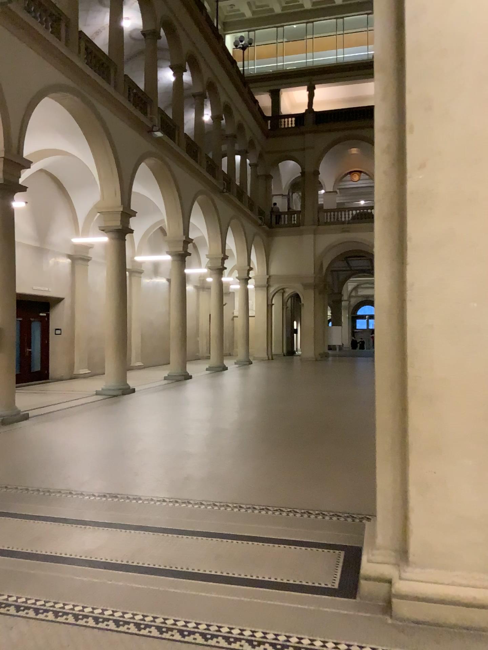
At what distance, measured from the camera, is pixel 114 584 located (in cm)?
337

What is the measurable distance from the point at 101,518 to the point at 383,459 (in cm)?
253

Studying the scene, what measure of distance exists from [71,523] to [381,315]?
301 centimetres

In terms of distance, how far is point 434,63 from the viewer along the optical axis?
3049 mm

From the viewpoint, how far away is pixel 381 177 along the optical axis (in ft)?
10.6

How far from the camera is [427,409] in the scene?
10.0 feet

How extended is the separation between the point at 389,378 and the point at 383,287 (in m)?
0.55

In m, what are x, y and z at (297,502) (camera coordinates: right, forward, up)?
(0.48, 4.80, -1.64)

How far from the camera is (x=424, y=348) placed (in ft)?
10.1

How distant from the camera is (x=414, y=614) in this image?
9.71 ft

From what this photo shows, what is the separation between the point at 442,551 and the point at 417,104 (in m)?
2.51

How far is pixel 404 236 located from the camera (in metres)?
3.12

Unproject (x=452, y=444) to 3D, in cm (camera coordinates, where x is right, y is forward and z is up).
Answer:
(115, 297, -69)

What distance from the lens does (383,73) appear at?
329 centimetres

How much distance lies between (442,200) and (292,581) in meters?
2.47

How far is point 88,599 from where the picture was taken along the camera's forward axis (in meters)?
3.18

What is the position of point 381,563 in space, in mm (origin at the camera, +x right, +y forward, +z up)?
(809, 3162, -1439)

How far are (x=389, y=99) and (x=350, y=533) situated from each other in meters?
3.12
